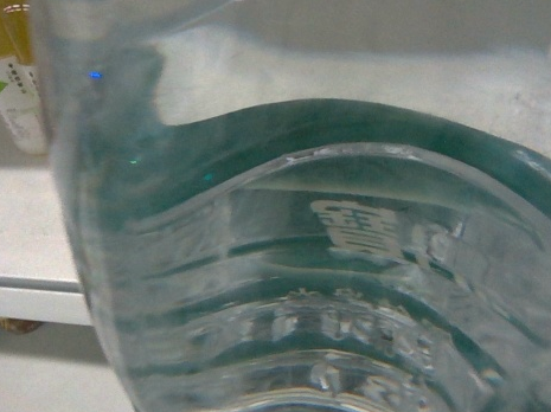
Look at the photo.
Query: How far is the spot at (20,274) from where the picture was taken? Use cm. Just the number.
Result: 35.0
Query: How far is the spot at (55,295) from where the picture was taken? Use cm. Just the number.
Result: 33.9
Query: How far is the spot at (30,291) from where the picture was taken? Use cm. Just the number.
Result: 34.3
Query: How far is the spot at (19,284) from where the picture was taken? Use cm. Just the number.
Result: 35.0
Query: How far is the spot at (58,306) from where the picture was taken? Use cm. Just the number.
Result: 34.3
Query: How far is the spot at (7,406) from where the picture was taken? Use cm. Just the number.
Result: 59.7
